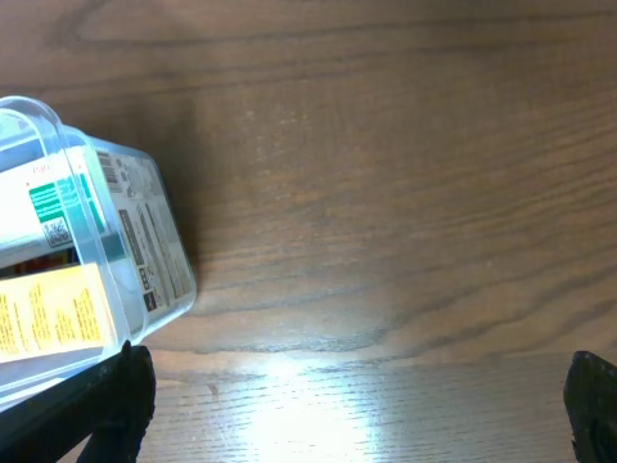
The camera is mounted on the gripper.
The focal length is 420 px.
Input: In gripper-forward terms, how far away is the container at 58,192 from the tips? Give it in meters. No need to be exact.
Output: Close to 0.10 m.
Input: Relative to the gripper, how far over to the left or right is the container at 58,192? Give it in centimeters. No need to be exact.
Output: 14 cm to the left, more or less.
